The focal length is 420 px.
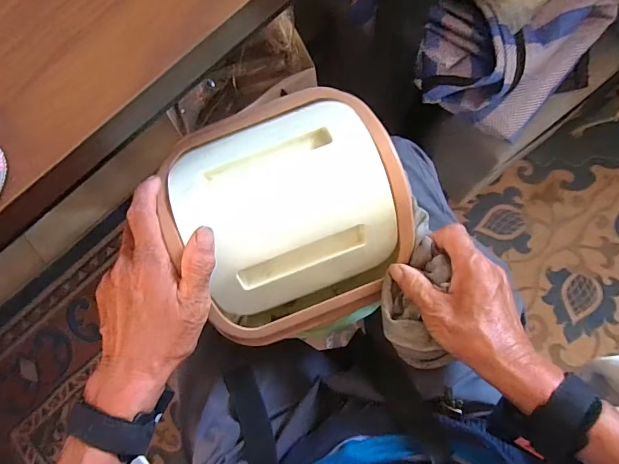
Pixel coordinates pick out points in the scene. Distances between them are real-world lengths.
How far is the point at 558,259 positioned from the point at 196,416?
89.3cm

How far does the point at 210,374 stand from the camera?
441mm

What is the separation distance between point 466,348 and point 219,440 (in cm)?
27.5

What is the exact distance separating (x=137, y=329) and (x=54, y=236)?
0.98m

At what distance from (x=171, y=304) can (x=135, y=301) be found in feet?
0.09

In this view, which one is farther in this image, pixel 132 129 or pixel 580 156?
pixel 580 156

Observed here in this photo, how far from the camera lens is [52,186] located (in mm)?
286

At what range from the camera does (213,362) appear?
446 millimetres

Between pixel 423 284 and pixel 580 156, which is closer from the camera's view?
pixel 423 284

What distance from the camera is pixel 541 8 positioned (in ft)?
2.08

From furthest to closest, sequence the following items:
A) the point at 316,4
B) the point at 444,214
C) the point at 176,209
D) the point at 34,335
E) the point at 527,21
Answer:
the point at 34,335
the point at 316,4
the point at 527,21
the point at 444,214
the point at 176,209

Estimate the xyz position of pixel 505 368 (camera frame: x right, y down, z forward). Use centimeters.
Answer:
(14.3, 10.0, 29.7)

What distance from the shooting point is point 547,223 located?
996 mm

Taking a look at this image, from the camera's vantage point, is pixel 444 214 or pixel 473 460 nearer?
pixel 473 460

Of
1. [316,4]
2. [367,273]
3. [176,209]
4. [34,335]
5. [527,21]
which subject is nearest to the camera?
[176,209]

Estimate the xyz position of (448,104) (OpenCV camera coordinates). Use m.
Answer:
(0.225, -0.204, 0.695)

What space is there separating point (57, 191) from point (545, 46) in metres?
0.65

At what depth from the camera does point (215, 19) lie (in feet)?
0.95

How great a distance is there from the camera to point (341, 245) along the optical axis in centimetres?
37.7

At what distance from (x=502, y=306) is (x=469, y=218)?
2.397 feet

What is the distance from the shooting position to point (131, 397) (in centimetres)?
30.2

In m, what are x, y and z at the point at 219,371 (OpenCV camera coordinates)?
(-0.098, 0.152, 0.441)

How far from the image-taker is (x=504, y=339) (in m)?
0.31
